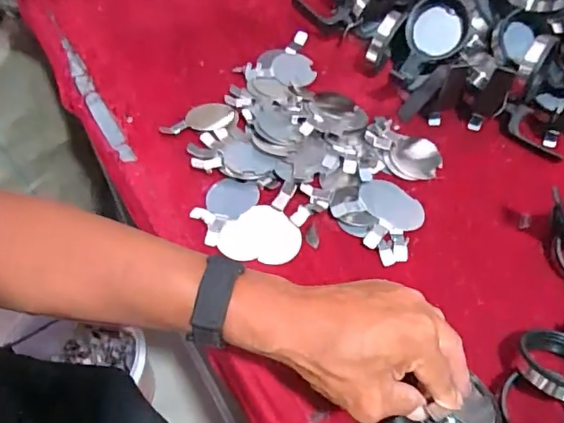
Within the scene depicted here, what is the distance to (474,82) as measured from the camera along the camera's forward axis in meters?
0.620

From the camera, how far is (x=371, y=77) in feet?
2.232

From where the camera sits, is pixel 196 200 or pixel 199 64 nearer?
pixel 196 200

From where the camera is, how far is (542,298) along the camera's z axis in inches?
19.54

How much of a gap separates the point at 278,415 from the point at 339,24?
0.519 meters

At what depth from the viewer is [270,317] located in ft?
1.111

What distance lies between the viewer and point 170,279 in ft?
1.158

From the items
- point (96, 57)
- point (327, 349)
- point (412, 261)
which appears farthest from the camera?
point (96, 57)

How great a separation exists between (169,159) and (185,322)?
0.266 m

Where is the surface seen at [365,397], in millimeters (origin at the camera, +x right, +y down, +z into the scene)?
(56, 123, 326)

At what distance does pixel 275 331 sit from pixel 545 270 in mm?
325

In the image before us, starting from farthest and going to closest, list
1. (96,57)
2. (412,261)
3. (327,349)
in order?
(96,57)
(412,261)
(327,349)

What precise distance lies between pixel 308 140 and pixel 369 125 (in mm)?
82

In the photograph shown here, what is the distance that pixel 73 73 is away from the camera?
66.1 cm

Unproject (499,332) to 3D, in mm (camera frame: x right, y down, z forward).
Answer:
(204, 114, 474)

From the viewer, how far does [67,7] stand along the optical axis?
731mm

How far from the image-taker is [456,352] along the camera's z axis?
0.375m

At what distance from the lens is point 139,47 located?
2.313 feet

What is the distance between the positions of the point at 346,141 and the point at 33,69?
0.711 meters

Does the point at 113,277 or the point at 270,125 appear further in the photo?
the point at 270,125

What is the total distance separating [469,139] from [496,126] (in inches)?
1.36

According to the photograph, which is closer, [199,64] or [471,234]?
[471,234]

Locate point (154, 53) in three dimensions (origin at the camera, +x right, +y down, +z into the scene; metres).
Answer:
(-0.172, -0.210, 0.700)
